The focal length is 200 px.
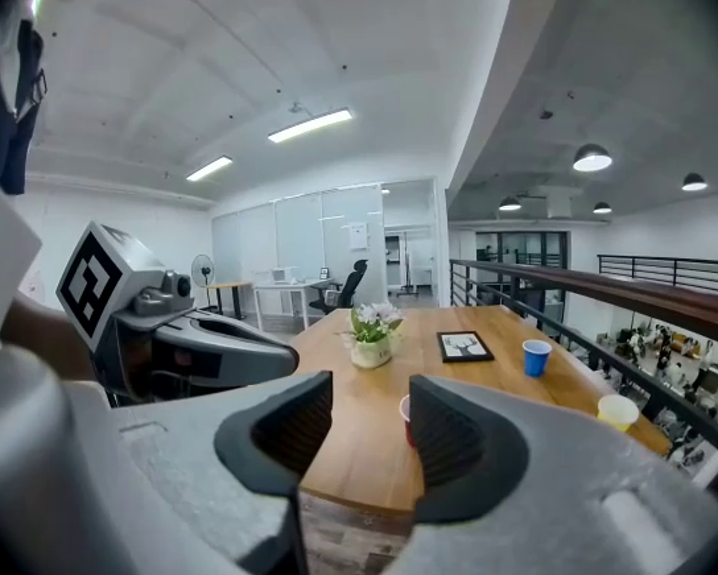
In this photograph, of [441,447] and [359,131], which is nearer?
[441,447]

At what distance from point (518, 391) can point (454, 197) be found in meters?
3.746

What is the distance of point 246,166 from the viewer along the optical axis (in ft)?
12.556

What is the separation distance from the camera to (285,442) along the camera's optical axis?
67 millimetres

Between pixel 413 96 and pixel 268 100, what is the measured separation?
2.216 m

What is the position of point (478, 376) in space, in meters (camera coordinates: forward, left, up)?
(0.447, -0.306, -0.234)

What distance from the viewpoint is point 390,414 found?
1.222 ft

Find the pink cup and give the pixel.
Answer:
(405,420)

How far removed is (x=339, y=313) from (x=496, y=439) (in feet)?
3.712

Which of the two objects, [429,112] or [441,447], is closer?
[441,447]

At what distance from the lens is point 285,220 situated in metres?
3.911

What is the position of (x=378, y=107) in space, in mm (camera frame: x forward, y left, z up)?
(2342, -270, 2702)

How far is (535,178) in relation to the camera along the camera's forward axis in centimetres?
376.6

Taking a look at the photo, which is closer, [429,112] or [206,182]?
[429,112]

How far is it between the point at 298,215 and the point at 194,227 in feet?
10.465

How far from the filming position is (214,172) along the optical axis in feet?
12.691

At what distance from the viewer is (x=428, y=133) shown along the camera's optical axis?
2.761 m

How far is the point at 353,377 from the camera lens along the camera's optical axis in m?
0.518
